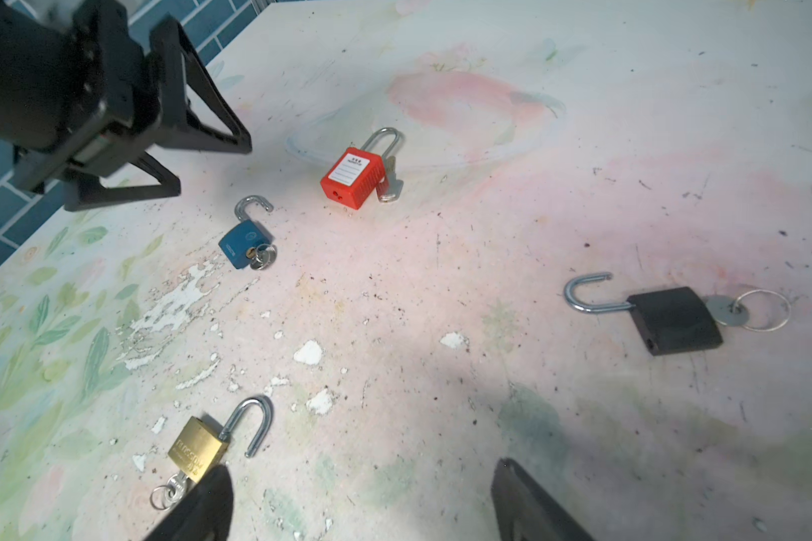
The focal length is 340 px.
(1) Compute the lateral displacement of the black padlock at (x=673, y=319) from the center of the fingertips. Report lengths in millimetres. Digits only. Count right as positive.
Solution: +166
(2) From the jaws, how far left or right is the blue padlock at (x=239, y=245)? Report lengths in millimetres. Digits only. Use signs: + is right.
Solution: -101
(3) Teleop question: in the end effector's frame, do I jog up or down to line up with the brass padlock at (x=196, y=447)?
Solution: down
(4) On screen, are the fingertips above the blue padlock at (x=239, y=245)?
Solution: no
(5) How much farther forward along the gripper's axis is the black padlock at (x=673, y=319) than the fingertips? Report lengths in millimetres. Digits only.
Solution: 87
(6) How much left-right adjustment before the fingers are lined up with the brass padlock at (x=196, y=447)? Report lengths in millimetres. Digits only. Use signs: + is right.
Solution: -106
